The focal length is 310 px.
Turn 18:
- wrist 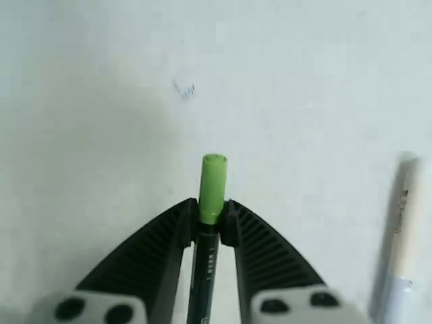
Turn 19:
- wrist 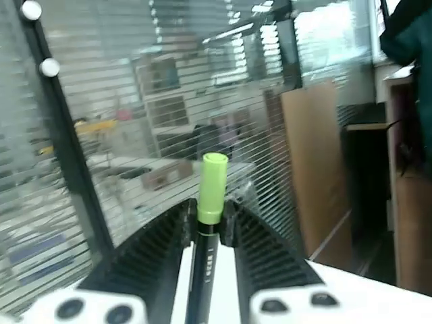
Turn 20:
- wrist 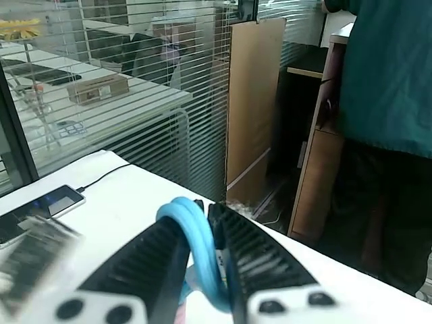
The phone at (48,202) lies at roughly 61.8 cm from the camera.
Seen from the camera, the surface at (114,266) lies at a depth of 9.5 cm.
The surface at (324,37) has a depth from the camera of 184.3 cm.
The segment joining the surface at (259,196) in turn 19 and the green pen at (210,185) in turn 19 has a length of 96.3 cm.
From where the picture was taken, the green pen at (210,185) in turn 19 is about 12.6 cm away.
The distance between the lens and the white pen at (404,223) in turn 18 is 18.6 cm.
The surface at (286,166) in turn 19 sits 116.4 cm from the camera.
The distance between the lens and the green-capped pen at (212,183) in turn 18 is 12.6 cm.
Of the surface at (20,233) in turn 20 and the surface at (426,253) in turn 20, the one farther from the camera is the surface at (426,253) in turn 20.
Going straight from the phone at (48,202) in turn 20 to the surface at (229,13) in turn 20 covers 81.4 cm.
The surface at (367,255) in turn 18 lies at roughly 19.2 cm from the camera.
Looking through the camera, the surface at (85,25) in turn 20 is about 67.1 cm away.
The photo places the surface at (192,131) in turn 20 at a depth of 110.1 cm.
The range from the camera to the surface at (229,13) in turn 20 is 104.1 cm.
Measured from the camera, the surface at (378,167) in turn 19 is 162.8 cm away.
